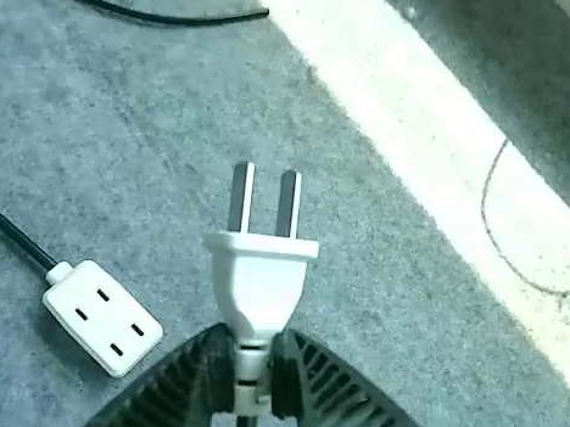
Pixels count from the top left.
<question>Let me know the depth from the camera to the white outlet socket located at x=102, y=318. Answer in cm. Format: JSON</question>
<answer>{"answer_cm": 23.8}</answer>
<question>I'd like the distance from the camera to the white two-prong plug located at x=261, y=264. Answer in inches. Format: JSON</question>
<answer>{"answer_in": 5.0}</answer>
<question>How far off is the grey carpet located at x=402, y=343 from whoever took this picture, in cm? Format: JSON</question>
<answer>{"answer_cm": 28.6}</answer>
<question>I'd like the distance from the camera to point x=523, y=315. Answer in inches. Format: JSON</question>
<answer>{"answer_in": 12.2}</answer>
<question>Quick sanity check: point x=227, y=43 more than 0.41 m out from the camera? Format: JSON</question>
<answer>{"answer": false}</answer>
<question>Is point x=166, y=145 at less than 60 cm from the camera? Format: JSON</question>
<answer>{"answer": true}</answer>
